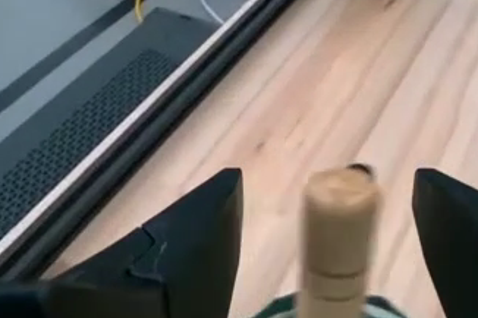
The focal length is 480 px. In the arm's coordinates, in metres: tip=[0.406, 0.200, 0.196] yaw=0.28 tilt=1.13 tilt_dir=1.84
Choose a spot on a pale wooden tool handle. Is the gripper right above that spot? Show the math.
Pale wooden tool handle: pixel (337, 246)
Spot straight below the gripper: (332, 193)
Gap right in the picture ≈ 0.001 m
Gap up in the picture ≈ -0.012 m
Picture right, in the arm's axes = (cos(yaw), sin(yaw)) = (cos(0.28), sin(0.28)) = (0.961, 0.276)
Picture up, in the arm's axes = (-sin(yaw), cos(yaw)) = (-0.276, 0.961)
Move = gap right × picture right + gap up × picture up = 0.001 × (0.961, 0.276) + (-0.012) × (-0.276, 0.961) = (0.004, -0.011) m
New position = tip + move = (0.406, 0.200) + (0.004, -0.011) = (0.410, 0.189) m
Distance to move = √(0.004² + (-0.011)²) = 0.012 m
Lined up (within 0.02 m)? 0.012 < 0.02, so yes
